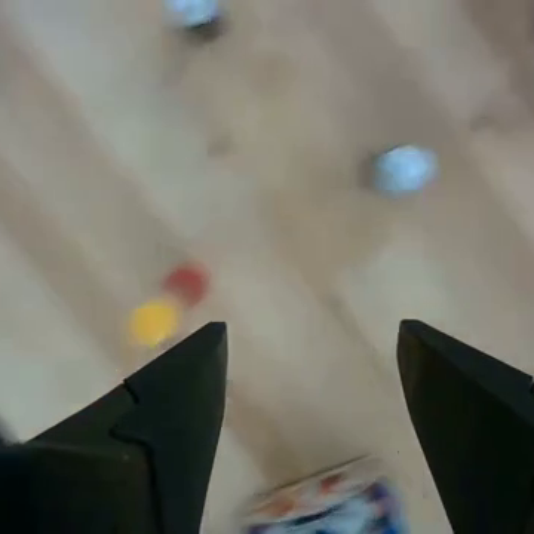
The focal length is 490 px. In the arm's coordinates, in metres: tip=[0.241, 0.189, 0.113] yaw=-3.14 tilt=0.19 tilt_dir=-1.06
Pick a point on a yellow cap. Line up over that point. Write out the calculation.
Yellow cap: at (153, 319)
Going straight down, the gripper lands at: (324, 254)
Gap right in the image ≈ -0.082 m
Gap up in the image ≈ -0.033 m
Image right, in the arm's axes = (cos(yaw), sin(yaw)) = (cos(-3.14), sin(-3.14)) = (-1.000, -0.002)
Image up, in the arm's axes = (-sin(yaw), cos(yaw)) = (0.002, -1.000)
Move = gap right × image right + gap up × image up = -0.082 × (-1.000, -0.002) + (-0.033) × (0.002, -1.000) = (0.082, 0.033) m
New position = tip + move = (0.241, 0.189) + (0.082, 0.033) = (0.323, 0.222) m
Length of the move = √(0.082² + 0.033²) = 0.088 m
Lined up before moving (within 0.02 m)? 0.088 ≥ 0.02, so no
